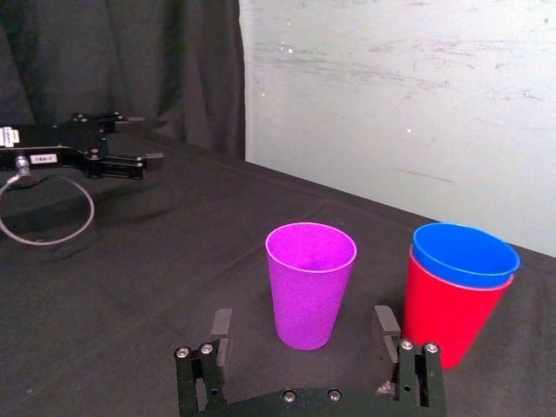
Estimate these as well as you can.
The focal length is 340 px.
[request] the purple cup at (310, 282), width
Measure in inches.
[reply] About 2.1 inches
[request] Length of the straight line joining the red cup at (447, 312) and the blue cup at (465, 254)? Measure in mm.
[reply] About 59 millimeters
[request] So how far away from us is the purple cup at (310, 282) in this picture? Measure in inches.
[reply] About 8.6 inches
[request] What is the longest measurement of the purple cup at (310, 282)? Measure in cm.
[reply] About 9.5 centimeters
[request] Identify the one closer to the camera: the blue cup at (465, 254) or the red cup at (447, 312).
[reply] The red cup
